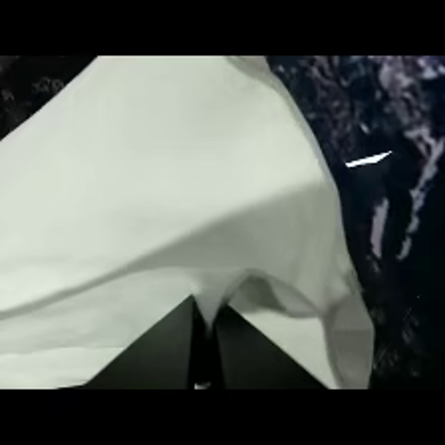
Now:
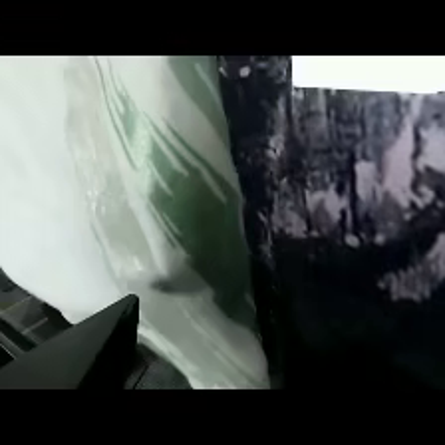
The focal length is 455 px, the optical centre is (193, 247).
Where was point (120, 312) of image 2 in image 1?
on the gripper
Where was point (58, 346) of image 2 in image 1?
on the gripper
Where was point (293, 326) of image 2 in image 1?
on the gripper
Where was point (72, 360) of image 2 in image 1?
on the gripper
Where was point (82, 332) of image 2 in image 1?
on the gripper
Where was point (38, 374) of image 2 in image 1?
on the gripper
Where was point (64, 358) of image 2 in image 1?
on the gripper
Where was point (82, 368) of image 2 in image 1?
on the gripper
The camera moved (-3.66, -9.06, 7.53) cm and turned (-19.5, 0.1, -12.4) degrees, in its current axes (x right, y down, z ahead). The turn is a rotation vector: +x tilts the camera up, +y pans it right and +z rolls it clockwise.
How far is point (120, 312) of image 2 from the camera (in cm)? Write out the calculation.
Same point in image 1: it moves with the camera, so can't triangulate
Estimated depth ≈ 14.5 cm
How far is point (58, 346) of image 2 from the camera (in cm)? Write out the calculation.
Same point in image 1: it moves with the camera, so can't triangulate
Estimated depth ≈ 11.9 cm
